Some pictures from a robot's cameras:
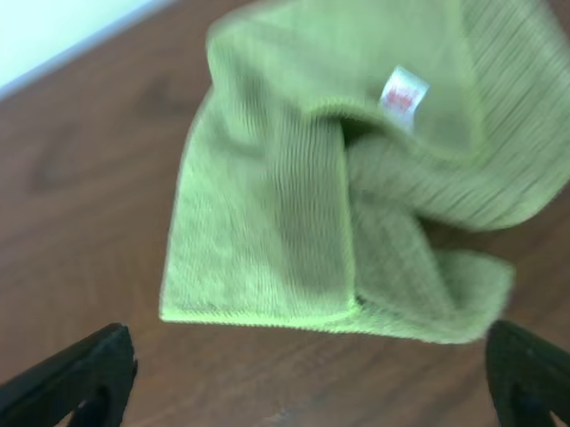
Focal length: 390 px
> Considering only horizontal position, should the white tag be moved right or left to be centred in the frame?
left
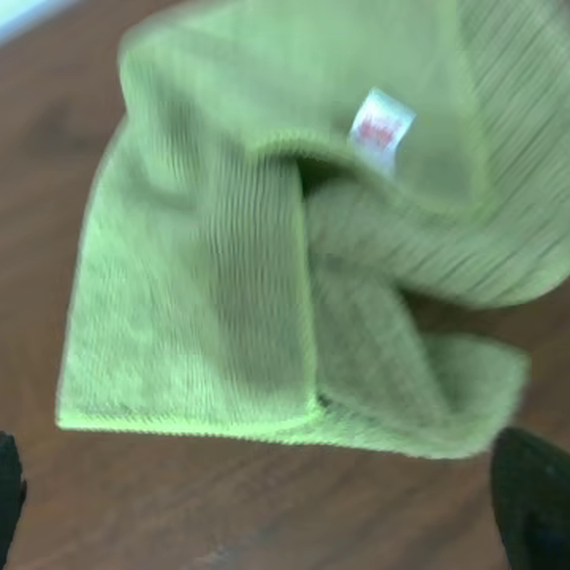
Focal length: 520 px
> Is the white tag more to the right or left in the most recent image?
right
